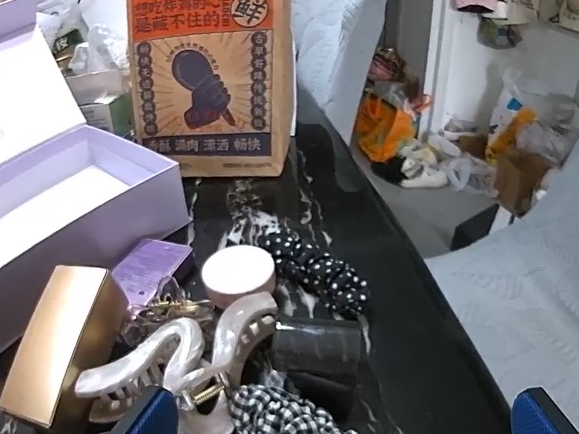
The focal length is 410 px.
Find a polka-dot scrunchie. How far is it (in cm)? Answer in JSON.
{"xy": [314, 267], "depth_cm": 27.4}
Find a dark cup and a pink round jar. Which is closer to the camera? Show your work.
Dark cup: pixel (318, 344), depth: about 19.5 cm
Pink round jar: pixel (239, 270), depth: about 26.6 cm
Comparison: 19.5 < 26.6
Closer: dark cup
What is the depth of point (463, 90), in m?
1.944
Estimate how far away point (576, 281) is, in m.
0.631
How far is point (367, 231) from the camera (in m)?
0.342
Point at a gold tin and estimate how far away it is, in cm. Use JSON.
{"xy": [54, 347], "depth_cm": 17.8}
